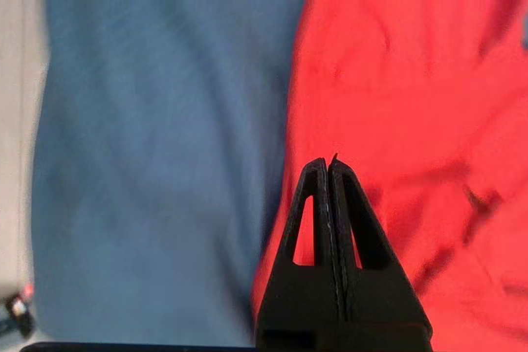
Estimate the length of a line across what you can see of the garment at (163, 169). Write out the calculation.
Physical span ~ 16.1 cm
Opposite edges: (34, 159), (280, 178)
Span in pixels = sqrt((280 - 34)**2 + (178 - 159)**2) = 247 px
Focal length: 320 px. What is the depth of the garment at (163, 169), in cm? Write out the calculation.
Depth = focal length * physical span / span in pixels = 320 * 16.1 / 247 = 20.9 cm
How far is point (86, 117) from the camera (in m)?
0.203
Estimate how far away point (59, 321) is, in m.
0.211
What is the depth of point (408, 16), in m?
0.229
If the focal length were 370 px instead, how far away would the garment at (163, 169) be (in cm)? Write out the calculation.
Depth = focal length * physical span / span in pixels = 370 * 16.1 / 247 = 24.1 cm
